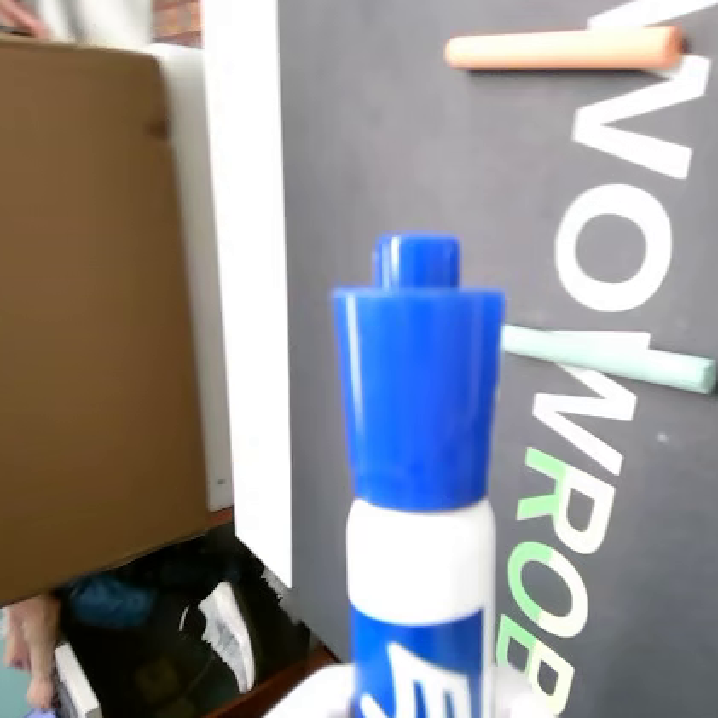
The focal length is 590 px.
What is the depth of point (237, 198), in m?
0.339
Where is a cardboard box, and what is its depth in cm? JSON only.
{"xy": [41, 306], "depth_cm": 40.6}
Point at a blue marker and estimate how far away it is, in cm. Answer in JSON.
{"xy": [418, 483], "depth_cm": 8.6}
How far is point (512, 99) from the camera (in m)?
0.200
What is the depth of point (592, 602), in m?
0.223
